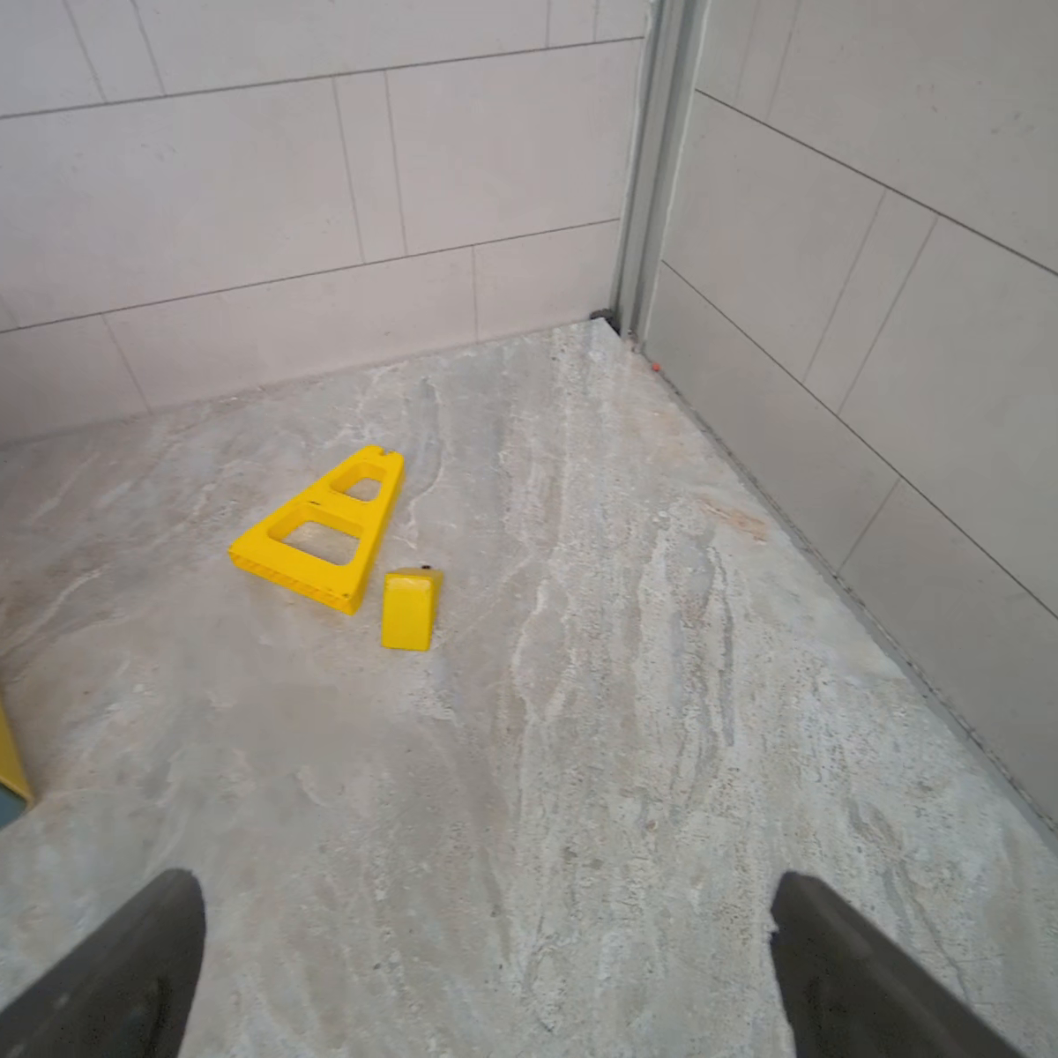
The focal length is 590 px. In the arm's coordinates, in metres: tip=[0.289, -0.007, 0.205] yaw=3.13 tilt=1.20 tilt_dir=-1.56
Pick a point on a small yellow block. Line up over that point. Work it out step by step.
Small yellow block: pixel (406, 607)
Spot straight below the gripper: (517, 1037)
Gap right in the picture ≈ -0.063 m
Gap up in the picture ≈ 0.190 m
Picture right, in the arm's axes = (cos(yaw), sin(yaw)) = (cos(3.13), sin(3.13)) = (-1.000, 0.012)
Picture up, in the arm's axes = (-sin(yaw), cos(yaw)) = (-0.012, -1.000)
Move = gap right × picture right + gap up × picture up = -0.063 × (-1.000, 0.012) + 0.190 × (-0.012, -1.000) = (0.061, -0.191) m
New position = tip + move = (0.289, -0.007) + (0.061, -0.191) = (0.350, -0.198) m
Distance to move = √(0.061² + (-0.191)²) = 0.201 m
Lined up before moving (within 0.02 m)? 0.201 ≥ 0.02, so no
